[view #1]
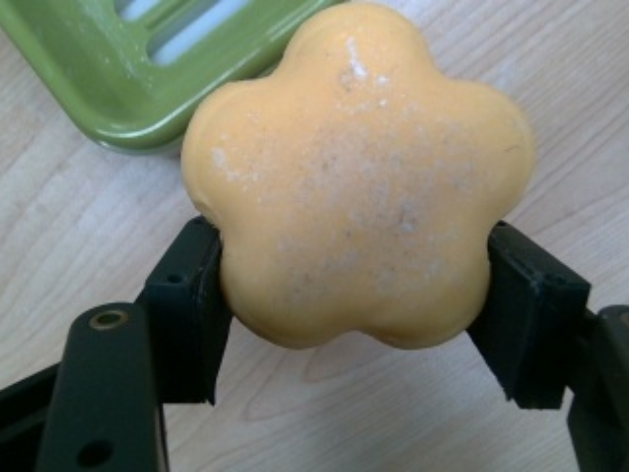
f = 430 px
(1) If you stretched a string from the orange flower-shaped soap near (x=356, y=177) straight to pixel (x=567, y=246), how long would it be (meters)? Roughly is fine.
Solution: 0.12
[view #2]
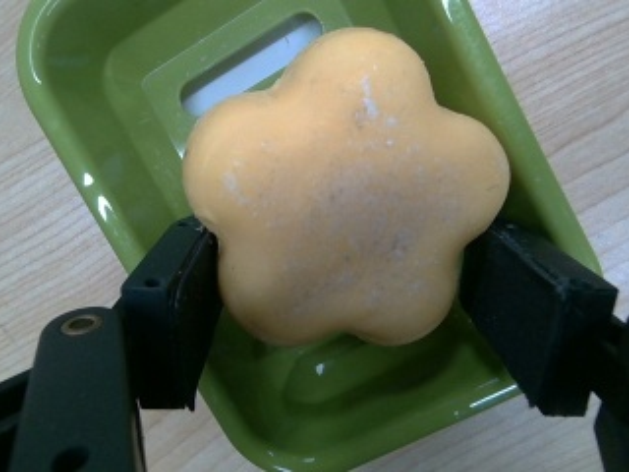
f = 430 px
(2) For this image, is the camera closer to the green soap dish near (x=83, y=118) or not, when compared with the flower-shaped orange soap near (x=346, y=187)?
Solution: nope
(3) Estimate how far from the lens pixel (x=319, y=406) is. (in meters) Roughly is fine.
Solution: 0.11
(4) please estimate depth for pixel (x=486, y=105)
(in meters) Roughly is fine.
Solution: 0.08
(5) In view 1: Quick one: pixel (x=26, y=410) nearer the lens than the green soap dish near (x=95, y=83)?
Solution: yep
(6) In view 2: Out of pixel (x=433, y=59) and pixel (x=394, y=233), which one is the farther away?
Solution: pixel (x=433, y=59)
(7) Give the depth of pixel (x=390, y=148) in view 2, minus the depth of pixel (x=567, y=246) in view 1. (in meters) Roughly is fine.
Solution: -0.08
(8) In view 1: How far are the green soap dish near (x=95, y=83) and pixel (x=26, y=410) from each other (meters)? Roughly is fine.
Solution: 0.10
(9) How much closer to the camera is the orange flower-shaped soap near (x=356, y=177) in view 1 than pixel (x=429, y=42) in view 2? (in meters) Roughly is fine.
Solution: 0.02
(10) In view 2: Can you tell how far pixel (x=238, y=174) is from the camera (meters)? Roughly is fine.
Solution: 0.07
